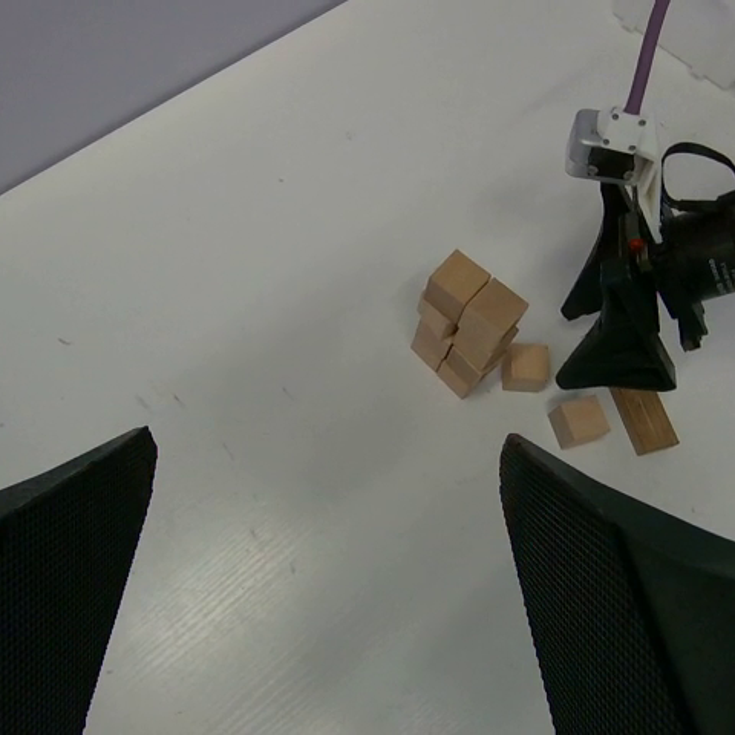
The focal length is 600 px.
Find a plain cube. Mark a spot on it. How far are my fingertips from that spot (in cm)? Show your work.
Where the fingertips would meet: pixel (323, 442), depth ≈ 14.9 cm
Plain cube: pixel (527, 360), depth ≈ 46.6 cm
Forward = object depth - fingertip depth = 46.6 - 14.9 = 31.7 cm
Right of the fingertips ≈ 14.6 cm
Down from the fingertips ≈ -2.6 cm
Straight-line distance = sqrt(forward^2 + right^2 + down^2) = sqrt(31.7^2 + 14.6^2 + (-2.6)^2) = 35.0 cm
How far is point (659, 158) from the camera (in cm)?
32.3
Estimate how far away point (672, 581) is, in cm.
6.8
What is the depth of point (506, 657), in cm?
41.7
